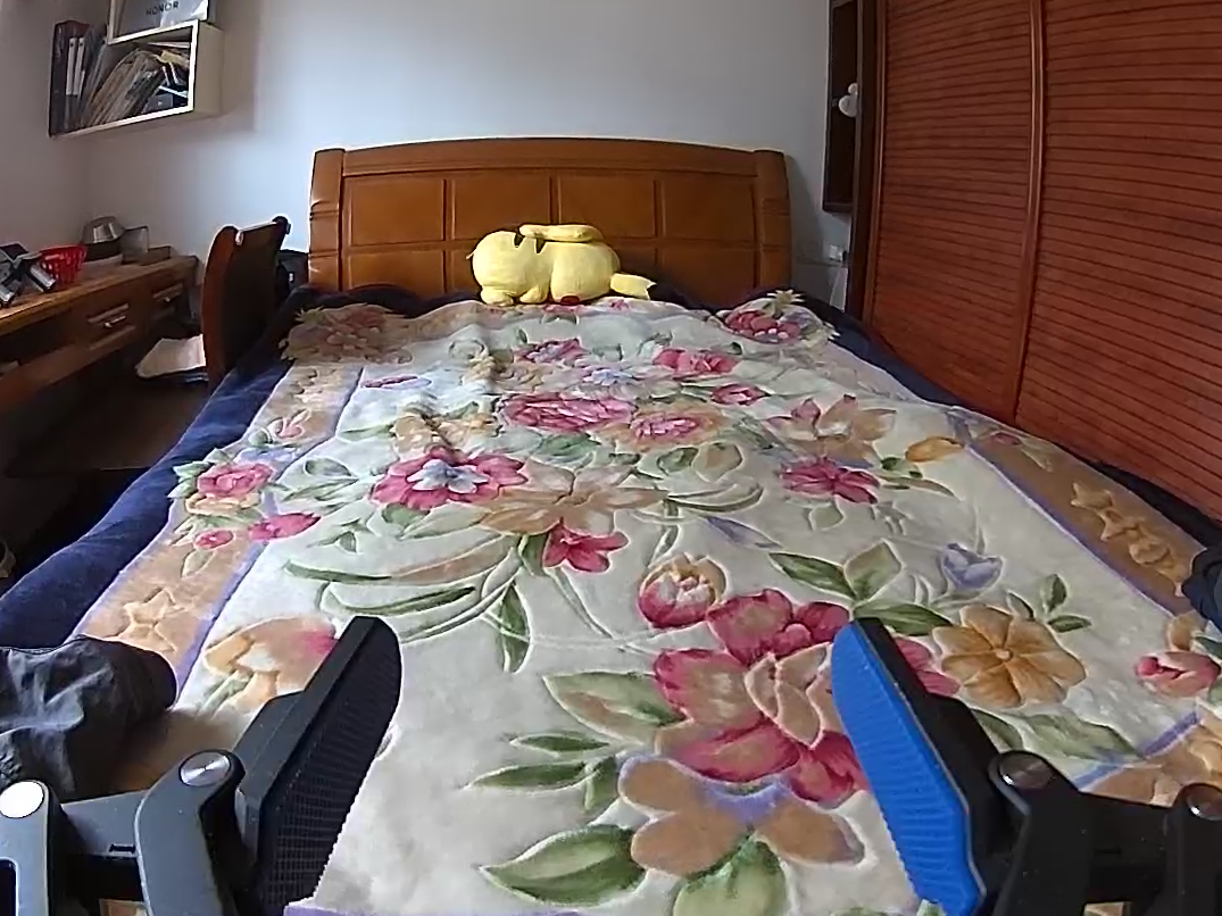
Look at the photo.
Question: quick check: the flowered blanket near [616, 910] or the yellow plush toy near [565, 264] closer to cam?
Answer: The flowered blanket

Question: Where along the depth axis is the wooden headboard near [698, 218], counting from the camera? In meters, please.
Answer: 1.904 meters

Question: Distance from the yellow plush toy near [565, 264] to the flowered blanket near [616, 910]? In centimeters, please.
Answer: 153.2 centimeters

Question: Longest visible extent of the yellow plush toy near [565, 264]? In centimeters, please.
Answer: 36.4 centimeters

